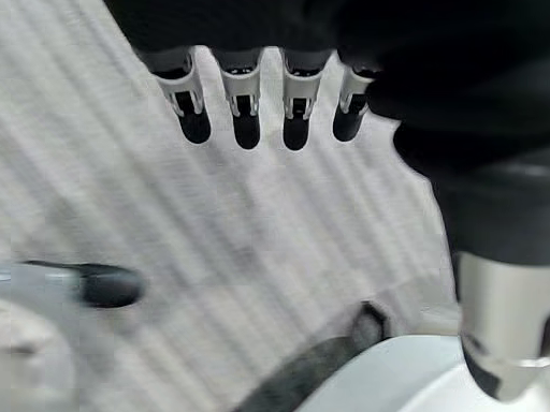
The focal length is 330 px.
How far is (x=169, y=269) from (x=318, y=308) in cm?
29.8

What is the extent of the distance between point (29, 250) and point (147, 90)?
0.983ft

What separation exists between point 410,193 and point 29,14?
741 mm

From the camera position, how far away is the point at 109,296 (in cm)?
53.2

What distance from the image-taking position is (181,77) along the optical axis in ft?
0.46

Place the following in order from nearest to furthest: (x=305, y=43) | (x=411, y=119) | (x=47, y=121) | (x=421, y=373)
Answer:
(x=411, y=119) < (x=305, y=43) < (x=421, y=373) < (x=47, y=121)

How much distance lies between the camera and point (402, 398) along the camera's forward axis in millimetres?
394

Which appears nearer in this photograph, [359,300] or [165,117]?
[165,117]

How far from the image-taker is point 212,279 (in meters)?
0.59

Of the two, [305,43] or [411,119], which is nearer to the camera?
[411,119]

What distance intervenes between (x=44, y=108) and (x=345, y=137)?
0.52 meters

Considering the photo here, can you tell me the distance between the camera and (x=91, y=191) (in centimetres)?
53.7

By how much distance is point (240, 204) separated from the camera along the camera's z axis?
611 mm

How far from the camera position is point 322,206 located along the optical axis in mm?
668

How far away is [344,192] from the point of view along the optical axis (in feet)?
2.24

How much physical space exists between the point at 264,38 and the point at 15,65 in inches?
22.99

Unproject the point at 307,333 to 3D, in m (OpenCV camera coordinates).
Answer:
(0.065, 0.254, 0.656)

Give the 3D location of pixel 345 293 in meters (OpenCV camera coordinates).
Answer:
(0.146, 0.183, 0.686)

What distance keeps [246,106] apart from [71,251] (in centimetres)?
47.6

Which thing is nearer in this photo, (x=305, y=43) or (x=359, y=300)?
(x=305, y=43)

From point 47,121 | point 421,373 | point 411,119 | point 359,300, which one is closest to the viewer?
point 411,119

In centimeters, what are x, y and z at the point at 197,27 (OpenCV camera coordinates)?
(-1.9, -4.3, 8.5)

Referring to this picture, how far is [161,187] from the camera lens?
1.868ft
